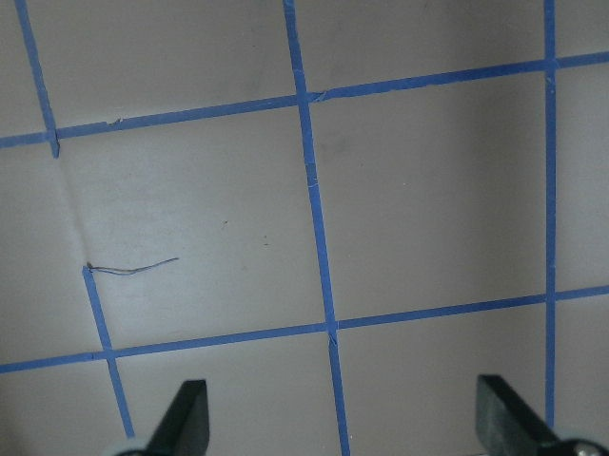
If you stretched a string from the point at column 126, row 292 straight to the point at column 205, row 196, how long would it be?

13.6 centimeters

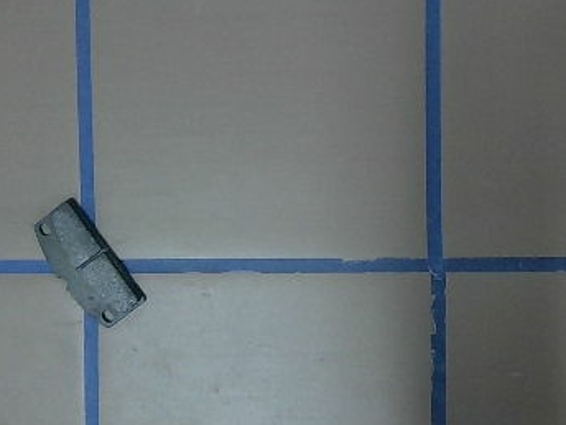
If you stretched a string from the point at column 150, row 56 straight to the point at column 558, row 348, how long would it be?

34.0 centimeters

